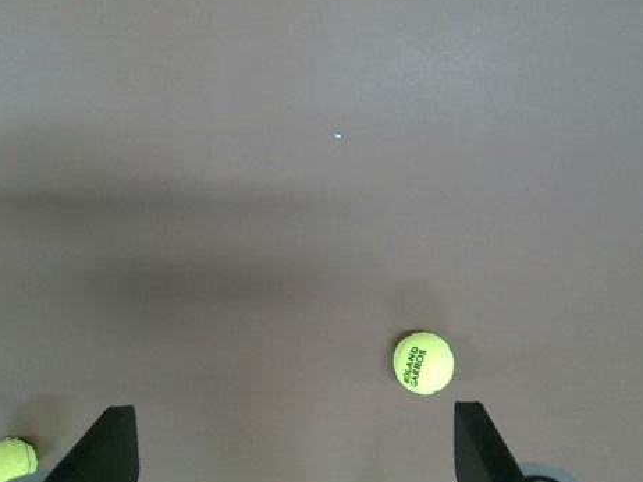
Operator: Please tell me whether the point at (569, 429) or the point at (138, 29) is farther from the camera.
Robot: The point at (569, 429) is deeper.
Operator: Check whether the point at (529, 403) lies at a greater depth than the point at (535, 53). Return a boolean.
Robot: True
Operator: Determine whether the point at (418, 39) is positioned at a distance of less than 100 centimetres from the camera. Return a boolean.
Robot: True
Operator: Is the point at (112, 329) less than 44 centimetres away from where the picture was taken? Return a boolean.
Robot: False
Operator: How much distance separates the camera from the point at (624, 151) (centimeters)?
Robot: Maybe 59.4 centimetres.
